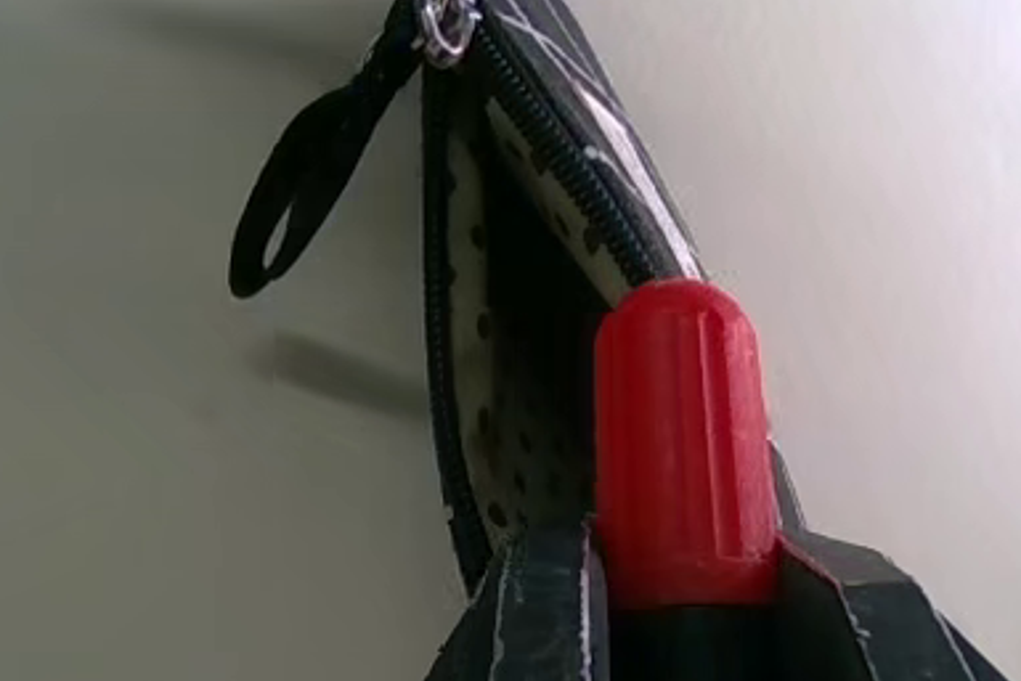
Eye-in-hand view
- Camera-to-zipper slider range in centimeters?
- About 12.5 centimeters.
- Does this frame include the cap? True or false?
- True.
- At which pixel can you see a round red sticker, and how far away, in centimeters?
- No round red sticker in this image.
